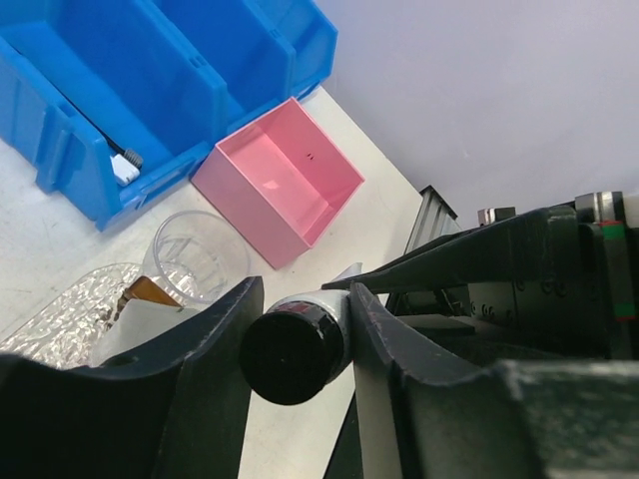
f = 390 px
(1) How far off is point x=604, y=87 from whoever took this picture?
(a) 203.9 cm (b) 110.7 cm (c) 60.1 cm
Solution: c
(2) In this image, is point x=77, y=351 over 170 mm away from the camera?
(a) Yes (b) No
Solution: a
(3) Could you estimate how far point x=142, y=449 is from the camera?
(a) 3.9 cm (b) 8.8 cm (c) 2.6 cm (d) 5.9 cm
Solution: d
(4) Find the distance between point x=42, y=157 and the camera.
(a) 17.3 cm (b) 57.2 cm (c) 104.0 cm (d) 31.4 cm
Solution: d
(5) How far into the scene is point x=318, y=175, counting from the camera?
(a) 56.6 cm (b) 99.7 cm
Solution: a
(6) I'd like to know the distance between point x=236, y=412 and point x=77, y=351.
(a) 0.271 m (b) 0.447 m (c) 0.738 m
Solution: a
